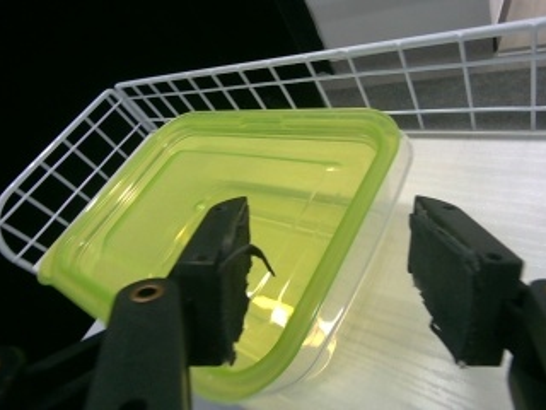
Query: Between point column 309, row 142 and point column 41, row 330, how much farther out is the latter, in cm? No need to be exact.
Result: Close to 100 centimeters.
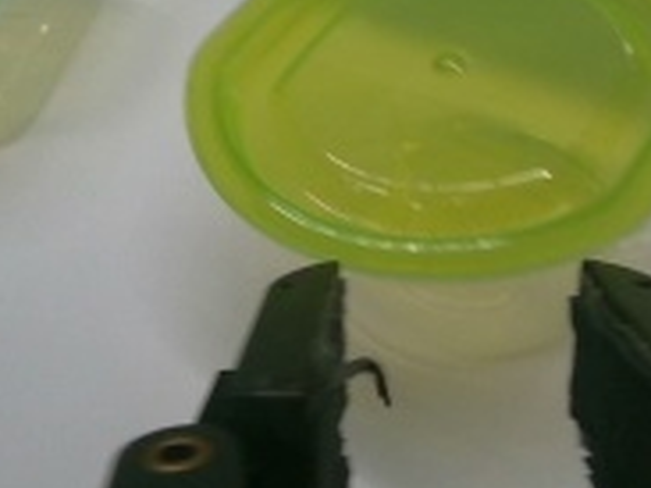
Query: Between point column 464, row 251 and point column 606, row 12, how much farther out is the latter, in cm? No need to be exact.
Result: Close to 3 centimeters.
